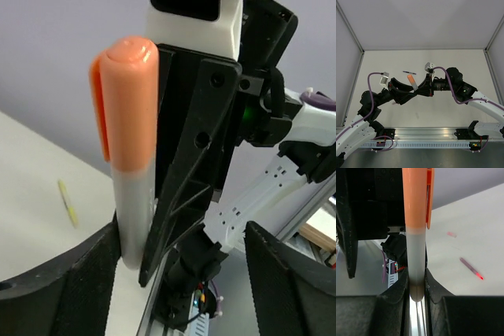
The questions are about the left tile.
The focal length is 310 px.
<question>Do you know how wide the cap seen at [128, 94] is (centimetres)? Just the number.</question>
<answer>2.0</answer>
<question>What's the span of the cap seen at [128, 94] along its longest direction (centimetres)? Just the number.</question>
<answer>4.3</answer>
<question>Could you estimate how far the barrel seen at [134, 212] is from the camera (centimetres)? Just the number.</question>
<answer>13.0</answer>
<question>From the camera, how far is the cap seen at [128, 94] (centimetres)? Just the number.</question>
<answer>9.0</answer>
